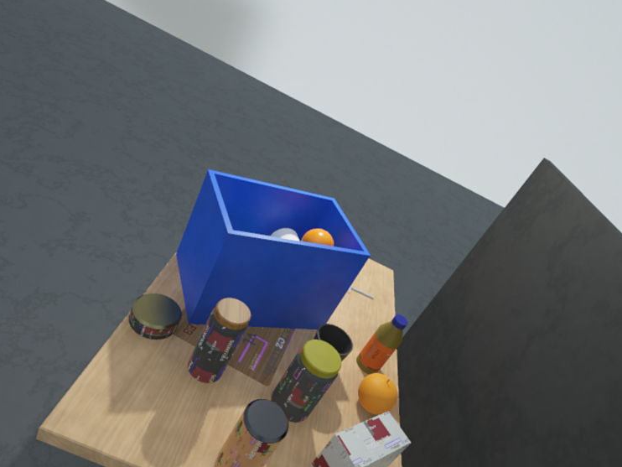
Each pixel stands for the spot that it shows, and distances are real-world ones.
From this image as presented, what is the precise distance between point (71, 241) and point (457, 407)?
5.461 ft

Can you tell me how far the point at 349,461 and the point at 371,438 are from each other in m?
0.060

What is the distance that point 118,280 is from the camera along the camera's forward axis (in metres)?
1.881

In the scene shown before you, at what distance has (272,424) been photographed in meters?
0.611

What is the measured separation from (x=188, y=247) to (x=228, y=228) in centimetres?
20.4

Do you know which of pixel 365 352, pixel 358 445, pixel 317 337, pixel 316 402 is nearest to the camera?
pixel 358 445

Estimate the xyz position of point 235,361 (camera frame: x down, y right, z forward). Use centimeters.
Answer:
(23.4, -13.7, 82.9)

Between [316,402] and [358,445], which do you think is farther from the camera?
[316,402]

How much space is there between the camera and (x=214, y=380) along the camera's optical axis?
762mm

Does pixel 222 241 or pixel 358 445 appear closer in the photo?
pixel 358 445

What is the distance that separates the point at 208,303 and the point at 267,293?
0.112m

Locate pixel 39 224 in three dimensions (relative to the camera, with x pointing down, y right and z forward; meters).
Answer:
(-0.038, -1.146, 1.939)

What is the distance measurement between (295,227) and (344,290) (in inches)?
7.77

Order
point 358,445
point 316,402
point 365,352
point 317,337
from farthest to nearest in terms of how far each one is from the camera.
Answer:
point 365,352
point 317,337
point 316,402
point 358,445

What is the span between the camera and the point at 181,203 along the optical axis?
2.529 metres

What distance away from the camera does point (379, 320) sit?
44.49 inches

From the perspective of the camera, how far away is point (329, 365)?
0.728 metres

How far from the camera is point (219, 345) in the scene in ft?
2.337

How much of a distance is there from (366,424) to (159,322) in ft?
1.262

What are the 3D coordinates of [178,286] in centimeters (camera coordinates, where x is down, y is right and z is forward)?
(10.7, -26.7, 91.9)

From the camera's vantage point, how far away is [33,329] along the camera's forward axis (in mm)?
1542

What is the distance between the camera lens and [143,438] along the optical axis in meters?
0.648
